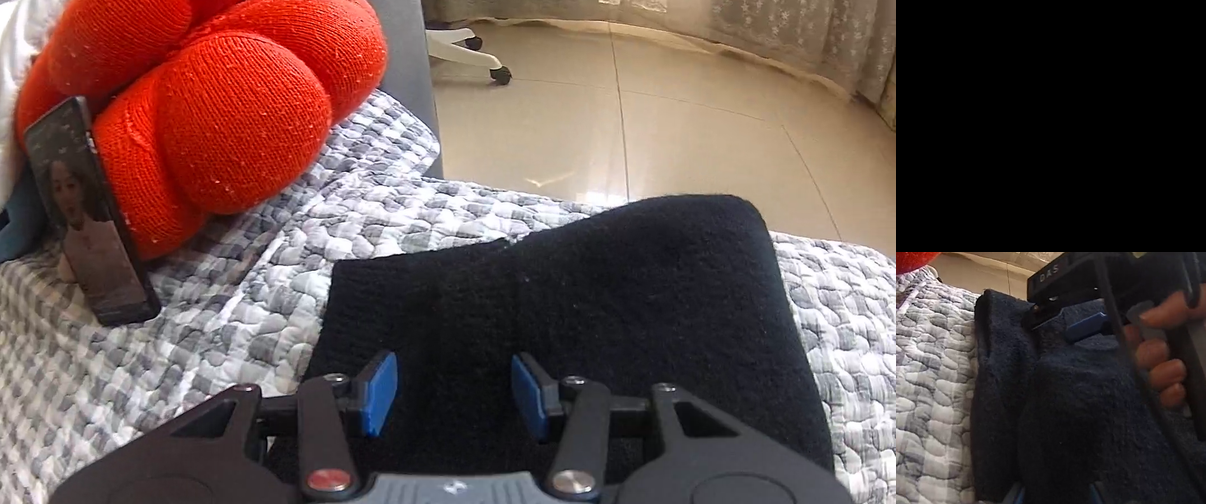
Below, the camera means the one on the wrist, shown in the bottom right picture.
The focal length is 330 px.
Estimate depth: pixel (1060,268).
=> Roughly 222 mm from the viewpoint.
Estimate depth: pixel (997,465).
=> Roughly 172 mm from the viewpoint.
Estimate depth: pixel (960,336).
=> Roughly 305 mm from the viewpoint.
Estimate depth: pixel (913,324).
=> Roughly 284 mm from the viewpoint.
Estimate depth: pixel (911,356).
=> Roughly 247 mm from the viewpoint.
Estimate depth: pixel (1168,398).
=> Roughly 193 mm from the viewpoint.
